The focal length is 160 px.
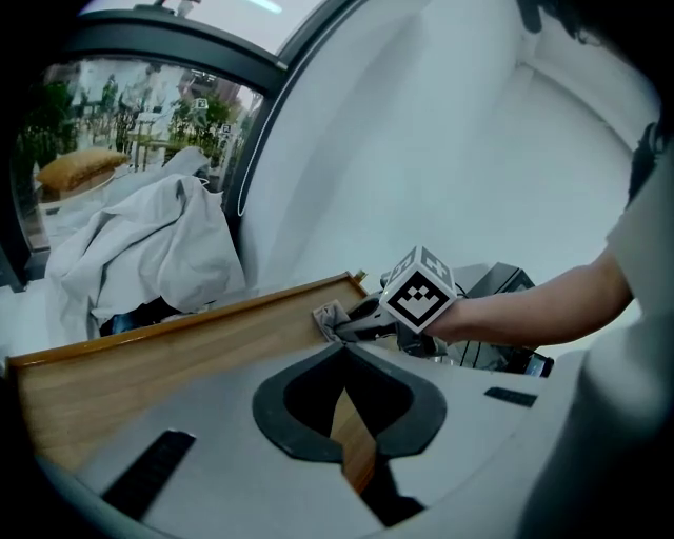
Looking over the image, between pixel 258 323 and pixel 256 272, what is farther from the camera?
pixel 256 272

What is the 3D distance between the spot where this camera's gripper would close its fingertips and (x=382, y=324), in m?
0.103

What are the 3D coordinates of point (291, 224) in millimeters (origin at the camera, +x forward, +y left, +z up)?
(380, 121, 106)

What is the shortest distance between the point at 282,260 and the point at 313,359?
0.410 meters

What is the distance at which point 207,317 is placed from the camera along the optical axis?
0.522 feet

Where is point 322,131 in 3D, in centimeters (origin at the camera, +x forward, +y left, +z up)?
(25.6, 3.3, 26.8)

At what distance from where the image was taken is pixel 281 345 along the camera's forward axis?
204mm

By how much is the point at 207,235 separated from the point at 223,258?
2.37 inches

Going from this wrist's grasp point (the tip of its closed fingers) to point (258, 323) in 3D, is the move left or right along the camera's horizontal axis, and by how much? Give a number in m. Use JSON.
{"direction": "left", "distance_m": 0.124}

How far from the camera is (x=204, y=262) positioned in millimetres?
271

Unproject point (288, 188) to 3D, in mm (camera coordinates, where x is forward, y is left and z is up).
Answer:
(329, 116, 177)

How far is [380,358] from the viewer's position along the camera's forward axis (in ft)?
0.269

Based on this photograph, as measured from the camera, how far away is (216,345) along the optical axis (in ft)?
0.505

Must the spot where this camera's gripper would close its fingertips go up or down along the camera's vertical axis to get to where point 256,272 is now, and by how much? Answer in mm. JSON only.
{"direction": "up", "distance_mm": 38}

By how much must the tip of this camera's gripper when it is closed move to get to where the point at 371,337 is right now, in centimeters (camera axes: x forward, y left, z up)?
(11.4, -3.9, -5.2)

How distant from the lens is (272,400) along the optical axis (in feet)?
0.155

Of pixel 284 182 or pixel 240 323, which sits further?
pixel 284 182

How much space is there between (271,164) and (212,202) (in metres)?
0.180

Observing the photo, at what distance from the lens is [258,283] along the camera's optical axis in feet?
1.505

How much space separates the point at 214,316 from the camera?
16.6 centimetres

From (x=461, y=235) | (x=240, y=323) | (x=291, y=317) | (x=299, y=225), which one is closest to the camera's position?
(x=240, y=323)

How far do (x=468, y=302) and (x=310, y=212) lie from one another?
378 mm

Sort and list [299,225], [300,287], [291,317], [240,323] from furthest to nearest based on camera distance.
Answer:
[299,225], [300,287], [291,317], [240,323]

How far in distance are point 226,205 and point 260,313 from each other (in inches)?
20.13

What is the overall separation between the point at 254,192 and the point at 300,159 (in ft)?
0.708

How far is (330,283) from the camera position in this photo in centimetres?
35.1
